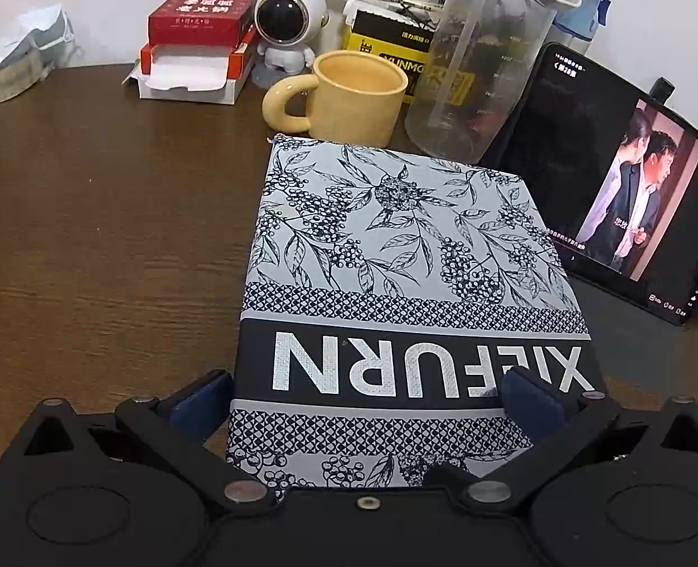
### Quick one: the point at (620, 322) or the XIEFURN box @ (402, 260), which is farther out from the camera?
point at (620, 322)

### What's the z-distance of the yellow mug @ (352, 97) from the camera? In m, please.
0.345

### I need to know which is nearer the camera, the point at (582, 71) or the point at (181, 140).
point at (582, 71)

